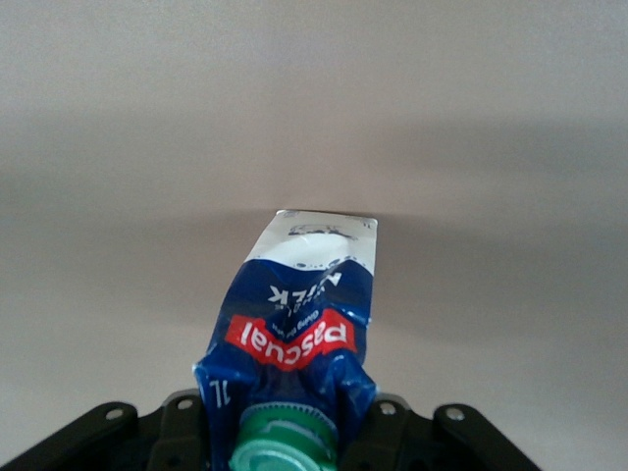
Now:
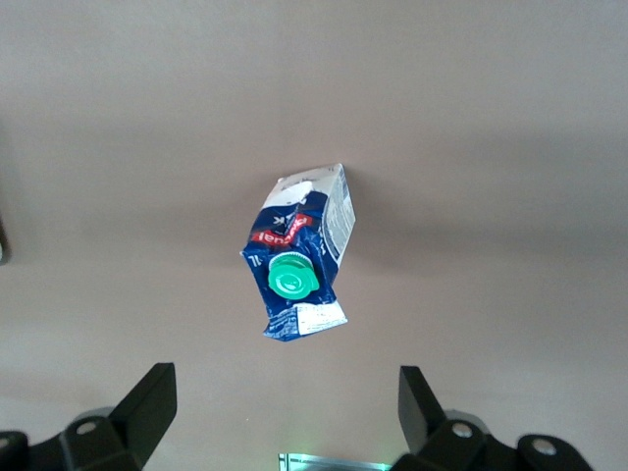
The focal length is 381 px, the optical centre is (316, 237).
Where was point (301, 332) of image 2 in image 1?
out of view
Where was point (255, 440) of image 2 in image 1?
out of view
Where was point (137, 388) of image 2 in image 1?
on the gripper
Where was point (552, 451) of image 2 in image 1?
on the gripper
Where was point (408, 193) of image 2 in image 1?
[465, 244]
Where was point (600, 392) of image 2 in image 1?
out of view
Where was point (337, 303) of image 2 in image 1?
out of view
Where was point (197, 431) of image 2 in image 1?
out of view
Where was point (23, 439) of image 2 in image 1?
on the gripper
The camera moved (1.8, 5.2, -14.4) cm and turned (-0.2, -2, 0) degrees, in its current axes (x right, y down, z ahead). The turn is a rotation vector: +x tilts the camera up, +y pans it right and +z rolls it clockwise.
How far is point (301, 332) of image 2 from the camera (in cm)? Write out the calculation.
In image 1: out of view, so can't triangulate
Depth by eye ≈ 27.4 cm
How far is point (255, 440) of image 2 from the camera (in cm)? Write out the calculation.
In image 1: out of view, so can't triangulate
Depth by eye ≈ 62.9 cm
